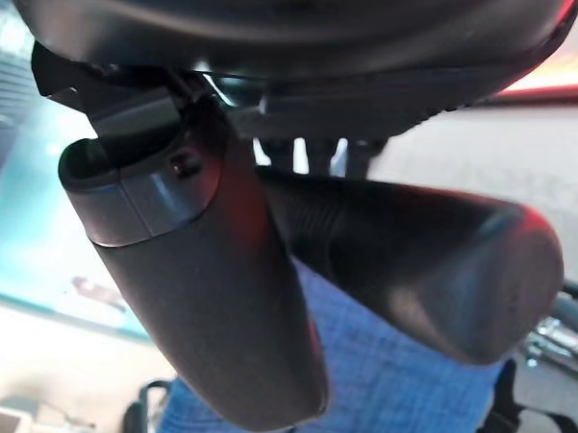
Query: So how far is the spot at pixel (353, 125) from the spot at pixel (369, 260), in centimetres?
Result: 3.6 centimeters
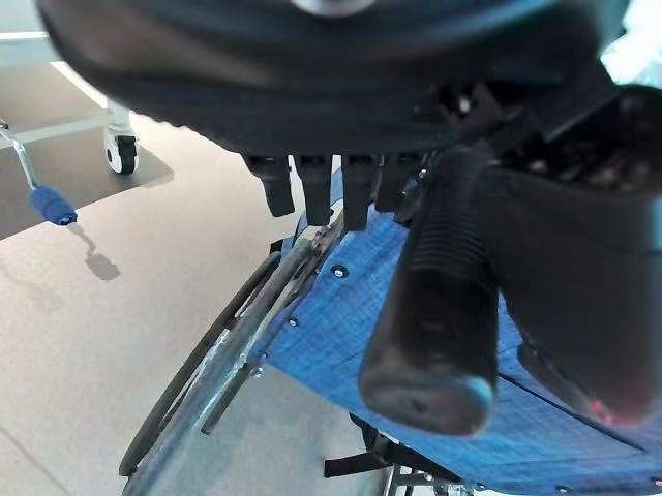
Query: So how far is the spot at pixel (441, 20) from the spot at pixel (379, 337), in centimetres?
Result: 6.7 centimeters
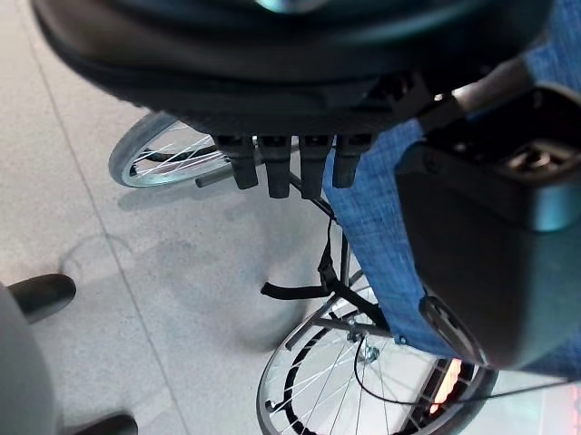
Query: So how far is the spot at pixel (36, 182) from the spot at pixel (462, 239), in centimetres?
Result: 74.4 centimeters
